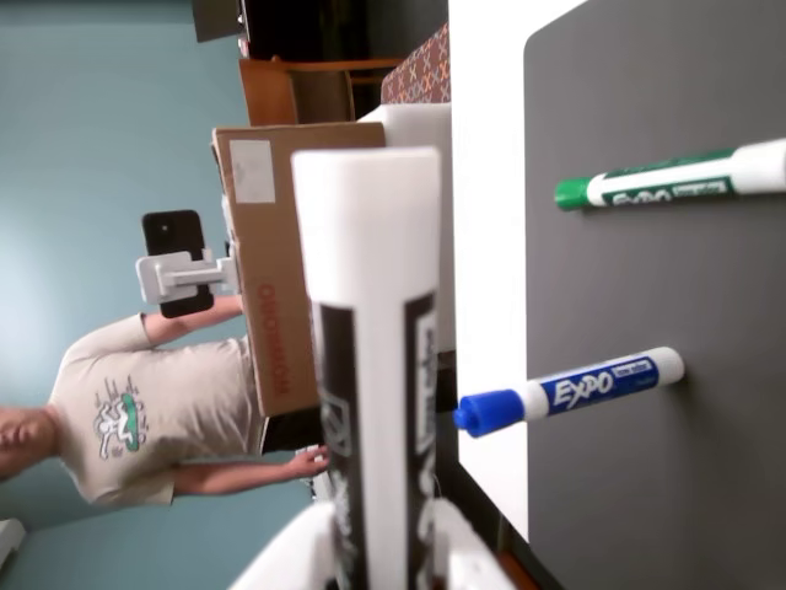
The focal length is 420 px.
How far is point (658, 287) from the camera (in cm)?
21.3
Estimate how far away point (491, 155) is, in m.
0.336
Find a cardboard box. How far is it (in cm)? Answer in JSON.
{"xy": [264, 258], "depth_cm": 58.7}
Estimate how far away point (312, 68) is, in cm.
178.7
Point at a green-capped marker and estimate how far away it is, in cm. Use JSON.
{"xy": [668, 181], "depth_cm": 18.5}
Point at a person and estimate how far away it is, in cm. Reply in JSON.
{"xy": [135, 413], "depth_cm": 99.7}
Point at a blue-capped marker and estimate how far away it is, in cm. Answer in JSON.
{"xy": [571, 392], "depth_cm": 18.6}
